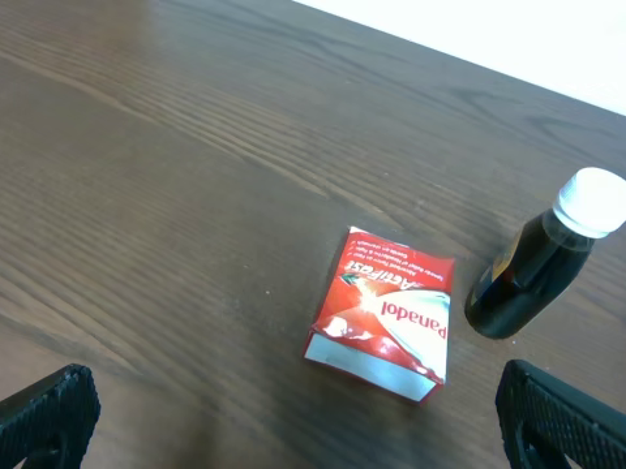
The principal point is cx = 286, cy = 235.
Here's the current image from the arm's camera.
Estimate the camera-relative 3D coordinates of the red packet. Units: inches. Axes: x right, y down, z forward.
(1.9, 2.1, 8.6)
